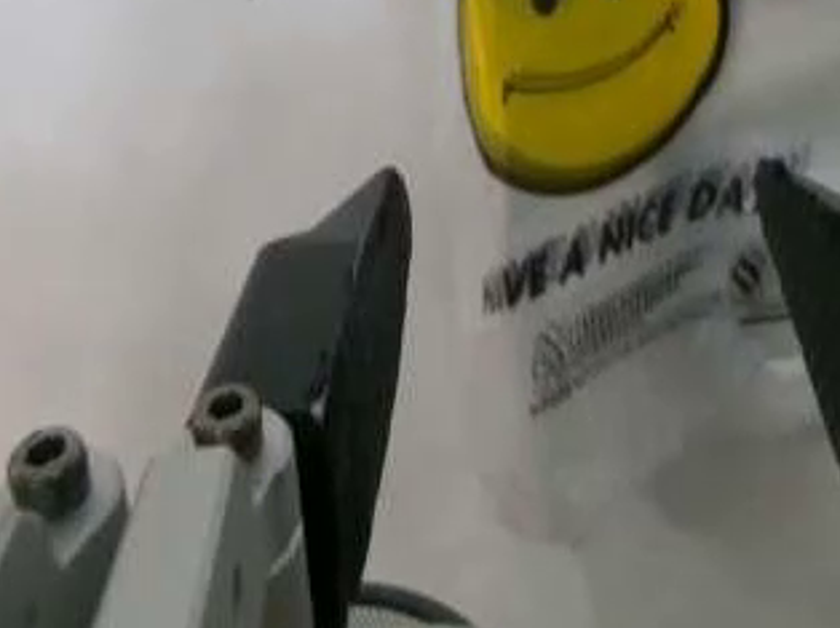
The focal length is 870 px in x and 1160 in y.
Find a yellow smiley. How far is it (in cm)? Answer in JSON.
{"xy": [595, 1], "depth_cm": 43.5}
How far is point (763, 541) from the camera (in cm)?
52.7
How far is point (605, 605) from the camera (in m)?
0.59
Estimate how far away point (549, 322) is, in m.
0.43
